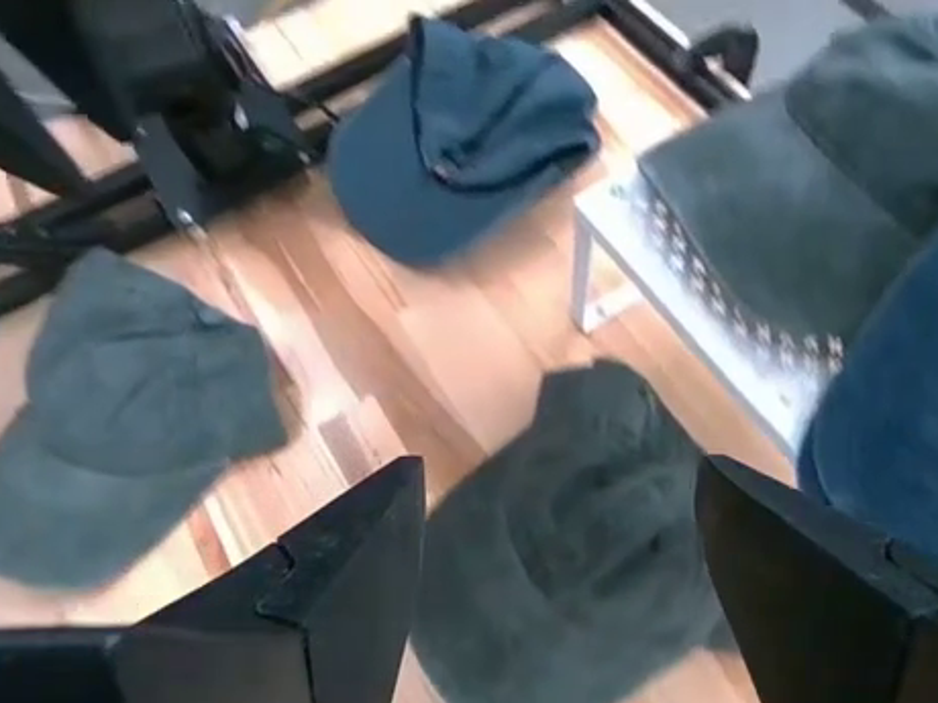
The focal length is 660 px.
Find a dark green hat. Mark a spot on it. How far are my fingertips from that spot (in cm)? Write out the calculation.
Where the fingertips would meet: at (572, 479), depth ≈ 10.9 cm
Dark green hat: at (580, 551), depth ≈ 35.7 cm
Forward = object depth - fingertip depth = 35.7 - 10.9 = 24.8 cm
Right of the fingertips ≈ 2.8 cm
Down from the fingertips ≈ 8.1 cm
Total distance = √(forward² + right² + down²) = √(24.8² + 2.8² + 8.1²) = 26.2 cm
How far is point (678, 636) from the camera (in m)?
0.361
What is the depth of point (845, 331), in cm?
28.9
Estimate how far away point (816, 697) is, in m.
0.073
